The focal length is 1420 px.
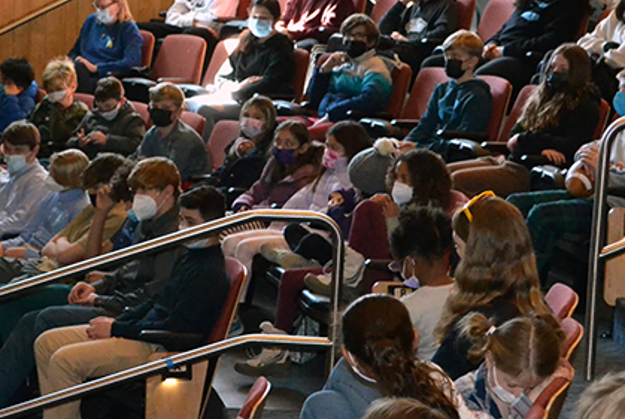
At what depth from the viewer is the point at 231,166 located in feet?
20.6

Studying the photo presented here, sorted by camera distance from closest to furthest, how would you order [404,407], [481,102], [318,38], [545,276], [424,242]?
[404,407] < [424,242] < [545,276] < [481,102] < [318,38]

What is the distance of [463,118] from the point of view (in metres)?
6.19

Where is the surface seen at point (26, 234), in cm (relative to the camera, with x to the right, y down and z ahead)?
(-121, 11, 593)

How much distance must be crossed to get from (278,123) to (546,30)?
1.29 m

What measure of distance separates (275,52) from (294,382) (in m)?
2.67

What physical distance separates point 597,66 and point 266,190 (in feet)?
4.85

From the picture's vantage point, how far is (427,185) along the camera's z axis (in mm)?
4658

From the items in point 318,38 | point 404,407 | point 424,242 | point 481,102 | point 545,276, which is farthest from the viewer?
point 318,38

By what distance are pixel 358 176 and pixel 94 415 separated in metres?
1.46

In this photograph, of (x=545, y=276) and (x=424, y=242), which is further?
(x=545, y=276)

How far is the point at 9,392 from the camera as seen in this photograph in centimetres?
480

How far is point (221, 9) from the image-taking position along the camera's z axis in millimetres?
8514

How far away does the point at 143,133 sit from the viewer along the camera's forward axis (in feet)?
22.3

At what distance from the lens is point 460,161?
5720 mm

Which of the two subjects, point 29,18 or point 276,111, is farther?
point 29,18

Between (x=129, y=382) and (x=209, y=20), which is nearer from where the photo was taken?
(x=129, y=382)

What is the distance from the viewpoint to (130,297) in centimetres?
493

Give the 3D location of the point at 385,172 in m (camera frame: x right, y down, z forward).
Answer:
(0.28, -0.14, 5.52)

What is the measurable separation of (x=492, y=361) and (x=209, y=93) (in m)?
4.57

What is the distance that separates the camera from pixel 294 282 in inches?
204

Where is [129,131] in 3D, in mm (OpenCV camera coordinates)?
(-883, -375, 6804)

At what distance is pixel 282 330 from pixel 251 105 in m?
1.42
